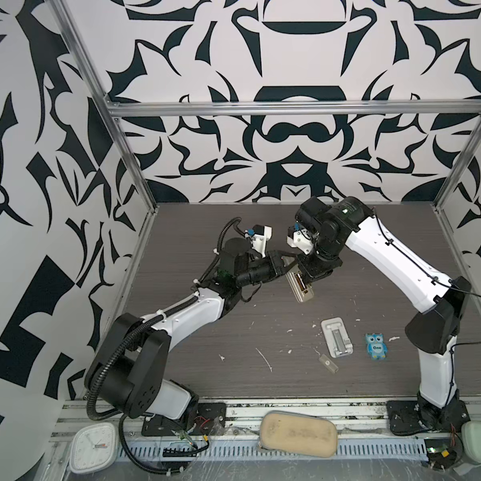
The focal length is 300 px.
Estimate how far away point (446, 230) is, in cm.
120.2
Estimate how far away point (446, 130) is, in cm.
104.0
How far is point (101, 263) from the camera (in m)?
0.957
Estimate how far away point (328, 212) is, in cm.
55.9
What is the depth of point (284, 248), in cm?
76.4
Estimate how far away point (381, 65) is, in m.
0.870
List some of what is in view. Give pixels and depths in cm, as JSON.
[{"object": "remote battery cover", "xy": [324, 359], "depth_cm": 84.4}, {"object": "blue owl figurine", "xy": [376, 347], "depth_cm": 85.1}]
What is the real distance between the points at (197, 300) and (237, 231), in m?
0.241
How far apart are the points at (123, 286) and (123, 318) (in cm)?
66.0
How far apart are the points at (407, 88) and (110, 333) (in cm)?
99.7
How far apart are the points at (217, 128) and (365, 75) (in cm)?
49.5
